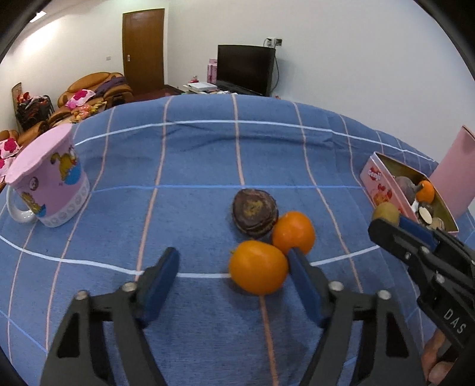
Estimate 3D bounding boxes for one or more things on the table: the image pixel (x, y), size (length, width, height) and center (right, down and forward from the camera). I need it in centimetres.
1. dark brown round object: [255, 212], [3.5, 3.5, 2.3], [1.3, 1.9, 14.8] cm

